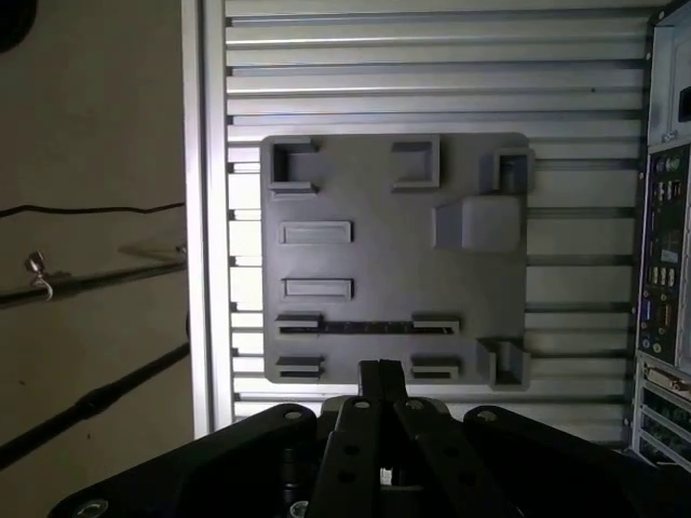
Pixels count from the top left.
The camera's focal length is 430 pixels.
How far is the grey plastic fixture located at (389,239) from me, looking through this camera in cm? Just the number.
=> 34.9
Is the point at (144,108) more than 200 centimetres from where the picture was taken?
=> No
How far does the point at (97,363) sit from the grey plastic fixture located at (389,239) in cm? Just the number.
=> 117.4
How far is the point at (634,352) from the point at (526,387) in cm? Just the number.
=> 10.9
